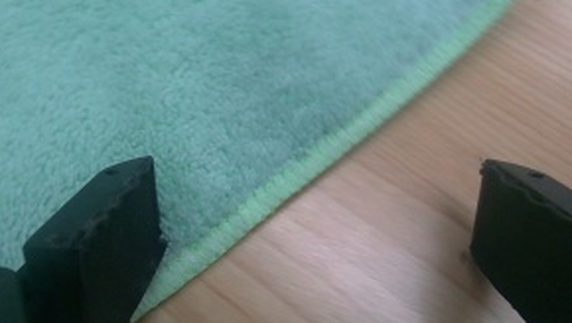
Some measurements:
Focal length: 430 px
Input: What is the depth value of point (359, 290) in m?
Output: 0.100
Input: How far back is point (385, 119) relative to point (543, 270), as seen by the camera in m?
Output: 0.047
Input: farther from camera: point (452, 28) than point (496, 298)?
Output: Yes
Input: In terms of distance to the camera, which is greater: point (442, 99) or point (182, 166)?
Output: point (442, 99)
